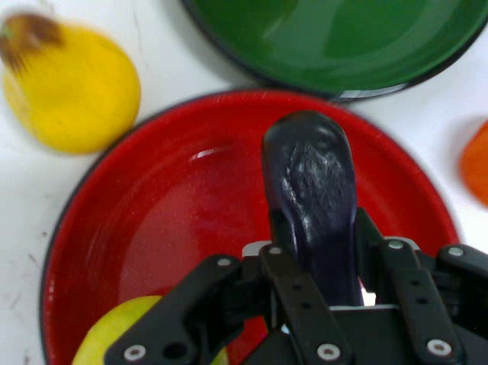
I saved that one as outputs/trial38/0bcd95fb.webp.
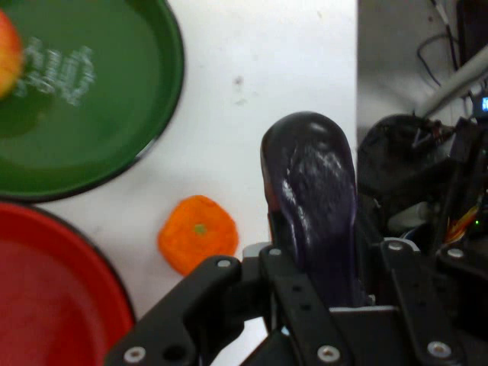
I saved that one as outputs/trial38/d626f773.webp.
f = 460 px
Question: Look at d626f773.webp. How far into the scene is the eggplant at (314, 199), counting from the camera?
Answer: about 181 millimetres

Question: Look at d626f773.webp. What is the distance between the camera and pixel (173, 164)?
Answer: about 375 millimetres

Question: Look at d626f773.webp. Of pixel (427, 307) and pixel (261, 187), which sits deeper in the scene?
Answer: pixel (261, 187)

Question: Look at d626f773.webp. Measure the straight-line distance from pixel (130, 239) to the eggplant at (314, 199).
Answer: about 214 millimetres

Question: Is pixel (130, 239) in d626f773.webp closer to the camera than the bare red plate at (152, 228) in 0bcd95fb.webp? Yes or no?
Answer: no

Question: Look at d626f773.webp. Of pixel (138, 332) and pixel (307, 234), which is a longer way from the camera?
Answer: pixel (307, 234)

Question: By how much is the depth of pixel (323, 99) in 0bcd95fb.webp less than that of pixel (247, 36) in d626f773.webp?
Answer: 128 millimetres

